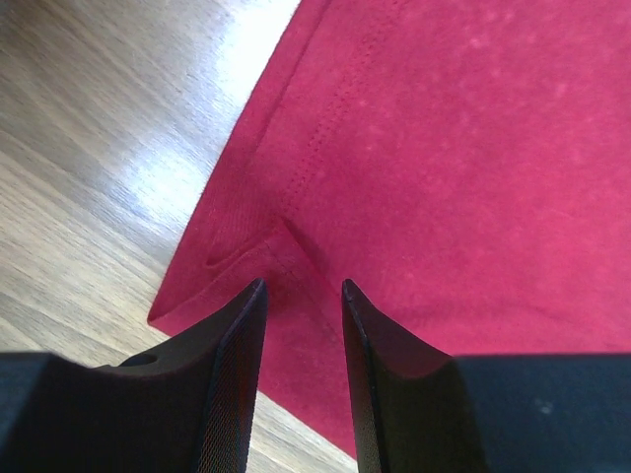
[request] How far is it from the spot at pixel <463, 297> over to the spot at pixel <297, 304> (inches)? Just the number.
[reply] 2.9
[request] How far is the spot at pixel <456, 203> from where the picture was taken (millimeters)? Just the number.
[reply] 162
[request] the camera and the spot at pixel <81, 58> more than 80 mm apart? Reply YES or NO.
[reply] YES
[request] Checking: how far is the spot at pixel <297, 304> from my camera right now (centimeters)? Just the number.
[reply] 16.6
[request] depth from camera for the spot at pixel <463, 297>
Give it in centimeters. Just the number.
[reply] 17.3
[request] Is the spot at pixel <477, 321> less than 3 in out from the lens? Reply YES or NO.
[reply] NO
